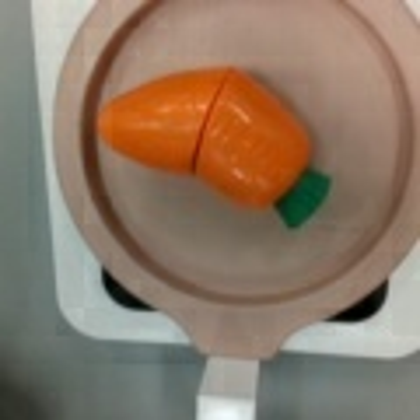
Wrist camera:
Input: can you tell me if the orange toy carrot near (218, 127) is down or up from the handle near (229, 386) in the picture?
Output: Up
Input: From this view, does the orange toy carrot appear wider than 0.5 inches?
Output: Yes
